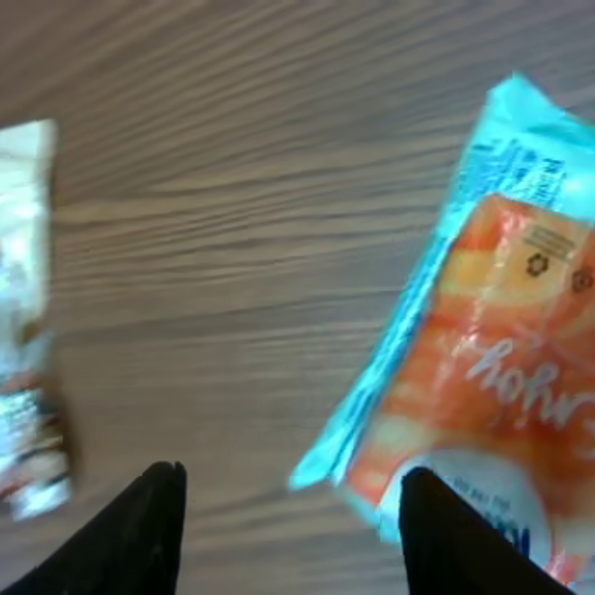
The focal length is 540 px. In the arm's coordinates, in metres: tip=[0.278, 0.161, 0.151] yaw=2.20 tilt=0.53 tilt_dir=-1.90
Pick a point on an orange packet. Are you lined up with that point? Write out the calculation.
Orange packet: at (571, 341)
Going straight down, the gripper lands at: (347, 437)
Gap right in the picture ≈ 0.047 m
Gap up in the picture ≈ 0.026 m
Picture right, in the arm's axes = (cos(yaw), sin(yaw)) = (cos(2.20), sin(2.20)) = (-0.589, 0.808)
Picture up, in the arm's axes = (-sin(yaw), cos(yaw)) = (-0.808, -0.589)
Move = gap right × picture right + gap up × picture up = 0.047 × (-0.589, 0.808) + 0.026 × (-0.808, -0.589) = (-0.049, 0.023) m
Target = tip + move = (0.278, 0.161) + (-0.049, 0.023) = (0.229, 0.184) m
Length of the move = √((-0.049)² + 0.023²) = 0.054 m
Lined up (within 0.02 m)? 0.054 ≥ 0.02, so no
